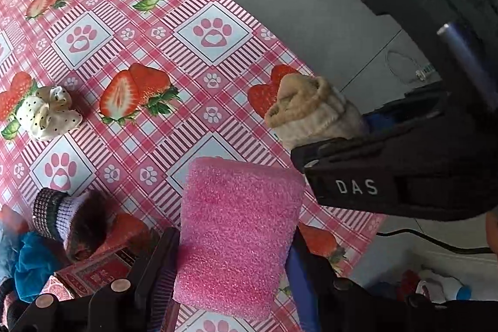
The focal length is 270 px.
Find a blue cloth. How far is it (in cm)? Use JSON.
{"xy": [36, 265], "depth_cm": 19.7}
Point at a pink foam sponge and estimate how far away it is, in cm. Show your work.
Location: (240, 210)
Edge pixels: (180, 229), (288, 246)
Size in pixels = sqrt((288 - 180)^2 + (246 - 229)^2) = 109 px
True size ≈ 4.4 cm
Distance from the camera = focal length * true size / size in pixels = 270 * 4.4 / 109 = 10.9 cm
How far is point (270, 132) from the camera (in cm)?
29.0
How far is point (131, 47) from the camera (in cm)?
28.9
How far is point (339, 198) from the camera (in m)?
0.10
